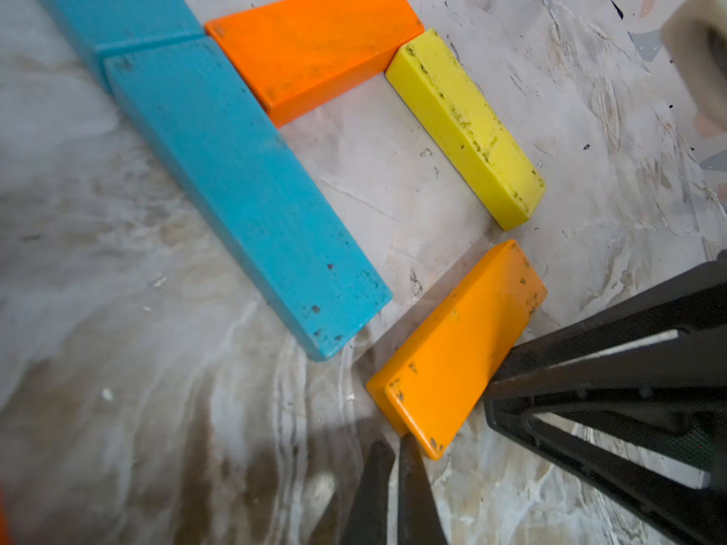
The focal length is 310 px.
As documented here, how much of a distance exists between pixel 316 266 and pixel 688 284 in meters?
0.116

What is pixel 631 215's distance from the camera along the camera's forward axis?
8.34 inches

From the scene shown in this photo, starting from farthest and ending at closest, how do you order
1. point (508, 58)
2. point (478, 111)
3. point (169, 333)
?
point (508, 58) > point (478, 111) > point (169, 333)

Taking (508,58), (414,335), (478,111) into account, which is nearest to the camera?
(414,335)

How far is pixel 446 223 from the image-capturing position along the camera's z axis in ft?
0.436

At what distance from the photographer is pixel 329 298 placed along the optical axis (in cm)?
8.7

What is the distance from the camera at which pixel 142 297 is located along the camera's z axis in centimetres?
8.3

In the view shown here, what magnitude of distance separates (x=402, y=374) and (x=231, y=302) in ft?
0.177

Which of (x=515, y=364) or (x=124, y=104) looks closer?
(x=124, y=104)

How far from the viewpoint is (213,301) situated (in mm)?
89

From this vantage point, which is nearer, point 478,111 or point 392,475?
point 392,475

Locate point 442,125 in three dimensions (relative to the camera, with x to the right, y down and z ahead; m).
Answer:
(0.035, -0.060, 0.133)

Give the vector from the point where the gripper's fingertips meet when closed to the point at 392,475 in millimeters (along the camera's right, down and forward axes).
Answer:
(4, 8, 4)

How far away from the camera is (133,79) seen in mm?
80

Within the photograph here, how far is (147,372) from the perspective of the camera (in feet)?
0.259

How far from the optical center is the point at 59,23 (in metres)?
0.082

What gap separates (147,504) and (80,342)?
39mm

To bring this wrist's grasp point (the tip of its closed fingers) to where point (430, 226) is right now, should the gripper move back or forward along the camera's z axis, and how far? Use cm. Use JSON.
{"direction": "forward", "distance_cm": 3.5}

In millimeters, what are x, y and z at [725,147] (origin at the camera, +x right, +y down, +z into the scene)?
(418, -136, 332)

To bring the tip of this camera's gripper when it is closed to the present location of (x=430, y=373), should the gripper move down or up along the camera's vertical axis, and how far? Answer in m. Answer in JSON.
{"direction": "up", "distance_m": 0.023}

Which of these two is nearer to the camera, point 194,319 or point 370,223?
point 194,319

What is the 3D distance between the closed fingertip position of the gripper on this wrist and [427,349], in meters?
0.034

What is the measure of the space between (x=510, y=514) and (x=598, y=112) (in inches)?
10.40

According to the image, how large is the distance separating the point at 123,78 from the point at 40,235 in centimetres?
4.0

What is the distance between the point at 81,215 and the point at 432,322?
0.102 metres

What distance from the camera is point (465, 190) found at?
143 mm

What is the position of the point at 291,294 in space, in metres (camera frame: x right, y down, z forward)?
(-0.019, 0.006, 0.083)
